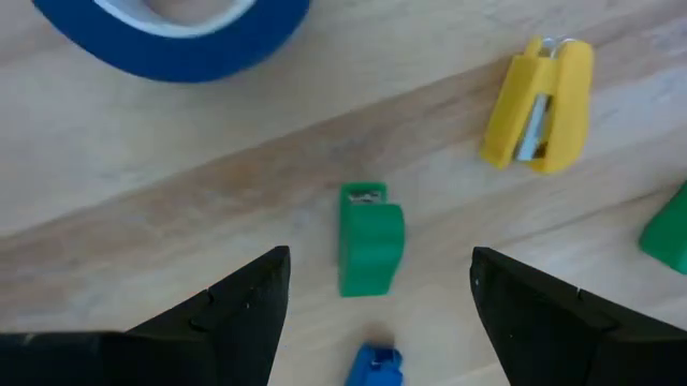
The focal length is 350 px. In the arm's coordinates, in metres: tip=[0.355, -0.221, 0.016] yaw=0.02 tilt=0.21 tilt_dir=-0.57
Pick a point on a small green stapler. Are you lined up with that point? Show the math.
Small green stapler: pixel (369, 238)
Spot straight below the gripper: (377, 257)
Gap right in the image ≈ -0.003 m
Gap up in the image ≈ 0.008 m
Image right, in the arm's axes = (cos(yaw), sin(yaw)) = (cos(0.02), sin(0.02)) = (1.000, 0.020)
Image up, in the arm's axes = (-sin(yaw), cos(yaw)) = (-0.020, 1.000)
Move = gap right × image right + gap up × image up = -0.003 × (1.000, 0.020) + 0.008 × (-0.020, 1.000) = (-0.003, 0.008) m
Goal = tip + move = (0.355, -0.221) + (-0.003, 0.008) = (0.352, -0.213) m
Length of the move = √((-0.003)² + 0.008²) = 0.009 m
Lined up (within 0.02 m)? 0.009 < 0.02, so yes
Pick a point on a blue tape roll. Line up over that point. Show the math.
Blue tape roll: pixel (169, 37)
Spot straight below the gripper: (377, 257)
Gap right in the image ≈ -0.049 m
Gap up in the image ≈ 0.064 m
Image right, in the arm's axes = (cos(yaw), sin(yaw)) = (cos(0.02), sin(0.02)) = (1.000, 0.020)
Image up, in the arm's axes = (-sin(yaw), cos(yaw)) = (-0.020, 1.000)
Move = gap right × image right + gap up × image up = -0.049 × (1.000, 0.020) + 0.064 × (-0.020, 1.000) = (-0.050, 0.063) m
Goal = tip + move = (0.355, -0.221) + (-0.050, 0.063) = (0.305, -0.158) m
Length of the move = √((-0.050)² + 0.063²) = 0.080 m
Lined up already (within 0.02 m)? 0.080 ≥ 0.02, so no
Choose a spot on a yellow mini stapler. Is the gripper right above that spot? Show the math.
Yellow mini stapler: pixel (537, 104)
Spot straight below the gripper: (377, 257)
Gap right in the image ≈ 0.053 m
Gap up in the image ≈ 0.044 m
Image right, in the arm's axes = (cos(yaw), sin(yaw)) = (cos(0.02), sin(0.02)) = (1.000, 0.020)
Image up, in the arm's axes = (-sin(yaw), cos(yaw)) = (-0.020, 1.000)
Move = gap right × image right + gap up × image up = 0.053 × (1.000, 0.020) + 0.044 × (-0.020, 1.000) = (0.052, 0.045) m
Goal = tip + move = (0.355, -0.221) + (0.052, 0.045) = (0.407, -0.176) m
Length of the move = √(0.052² + 0.045²) = 0.069 m
Lined up (within 0.02 m)? 0.069 ≥ 0.02, so no
